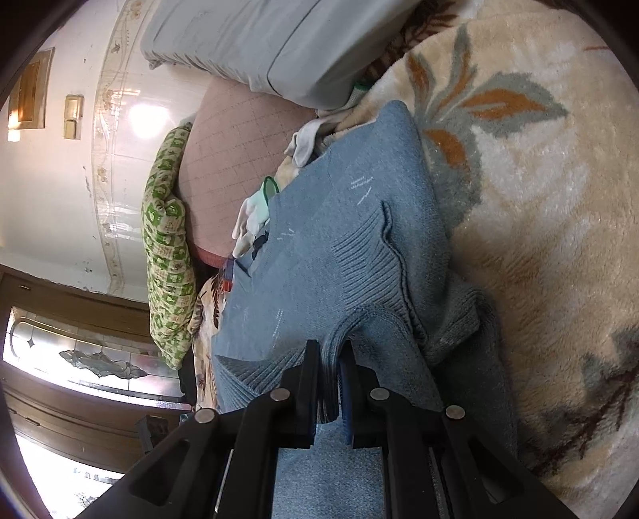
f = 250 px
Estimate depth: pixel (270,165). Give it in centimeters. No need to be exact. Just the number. 35
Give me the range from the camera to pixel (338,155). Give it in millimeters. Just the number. 204
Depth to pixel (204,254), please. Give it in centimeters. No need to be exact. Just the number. 53
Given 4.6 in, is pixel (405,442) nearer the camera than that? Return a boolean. true
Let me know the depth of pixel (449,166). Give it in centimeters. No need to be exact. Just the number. 11
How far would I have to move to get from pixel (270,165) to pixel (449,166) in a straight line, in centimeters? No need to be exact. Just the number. 30
